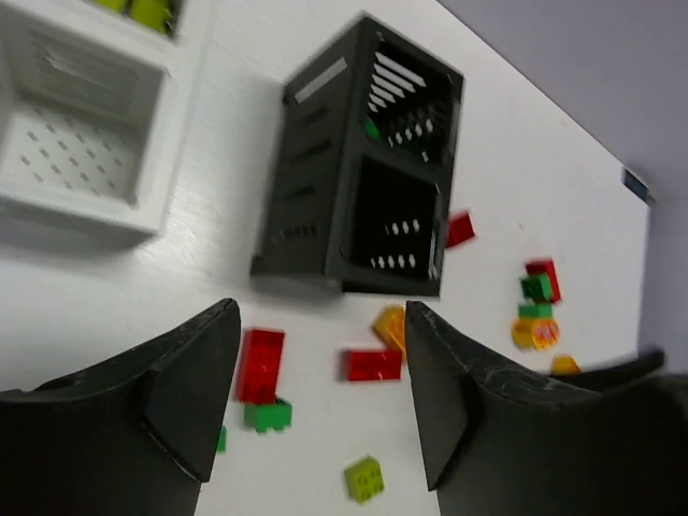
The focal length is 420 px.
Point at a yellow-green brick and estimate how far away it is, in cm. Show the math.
Position in the image: (363, 475)
Endpoints: (348, 489), (380, 470)
Size in pixels = sqrt((380 - 348)**2 + (489 - 470)**2) = 37 px
Real size ~ 3.7 cm
Depth = focal length * real size / size in pixels = 420 * 3.7 / 37 = 42.0 cm
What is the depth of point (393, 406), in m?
0.461
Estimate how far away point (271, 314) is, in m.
0.389
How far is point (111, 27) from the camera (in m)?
0.208
